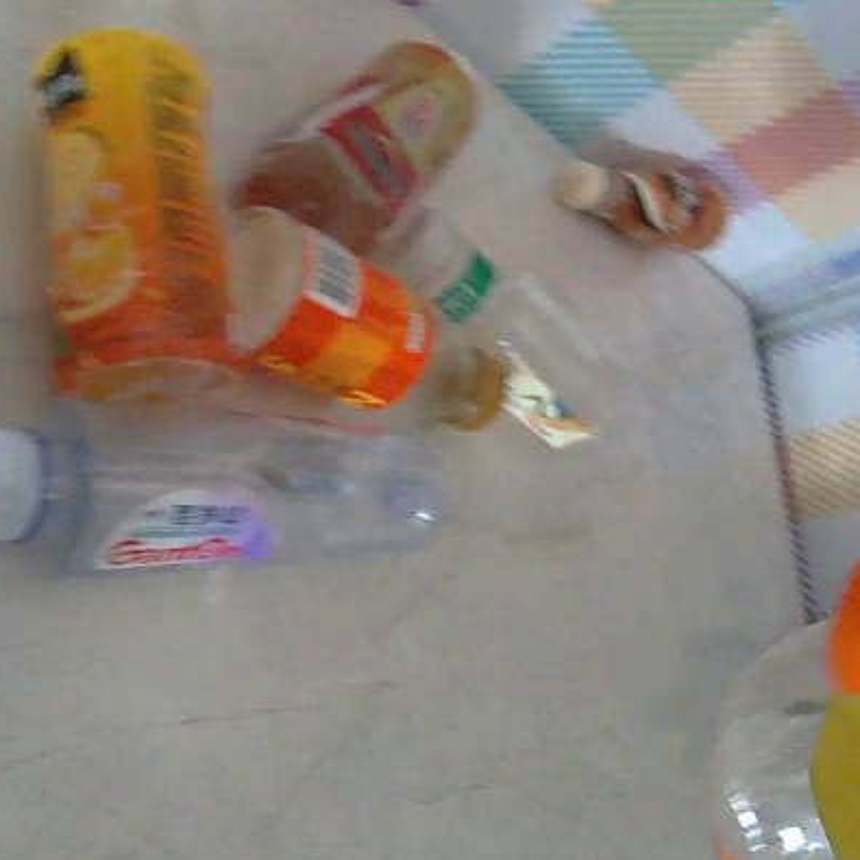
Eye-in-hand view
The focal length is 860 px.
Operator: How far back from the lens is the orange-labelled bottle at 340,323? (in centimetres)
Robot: about 32 centimetres
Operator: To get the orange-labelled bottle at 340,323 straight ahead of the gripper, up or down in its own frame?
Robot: down
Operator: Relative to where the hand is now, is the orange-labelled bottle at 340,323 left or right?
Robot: left
